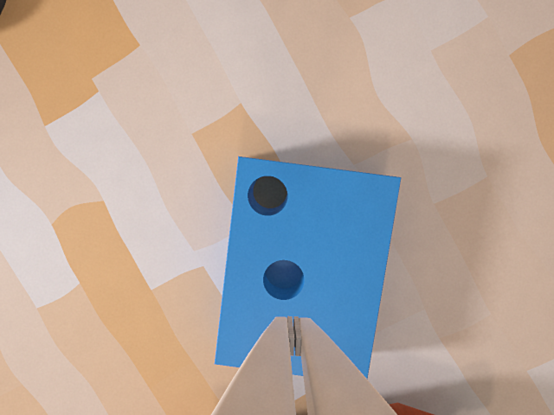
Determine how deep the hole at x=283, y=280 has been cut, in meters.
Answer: about 0.02 m
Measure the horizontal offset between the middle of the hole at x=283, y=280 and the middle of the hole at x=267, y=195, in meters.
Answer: about 0.05 m
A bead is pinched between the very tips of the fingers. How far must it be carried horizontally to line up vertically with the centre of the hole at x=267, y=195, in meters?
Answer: about 0.05 m
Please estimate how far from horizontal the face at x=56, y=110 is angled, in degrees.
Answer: about 0 deg
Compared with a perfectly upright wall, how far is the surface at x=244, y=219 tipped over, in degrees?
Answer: about 90 deg
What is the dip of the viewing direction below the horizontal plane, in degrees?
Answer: about 83 deg
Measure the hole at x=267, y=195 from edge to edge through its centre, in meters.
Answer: about 0.02 m
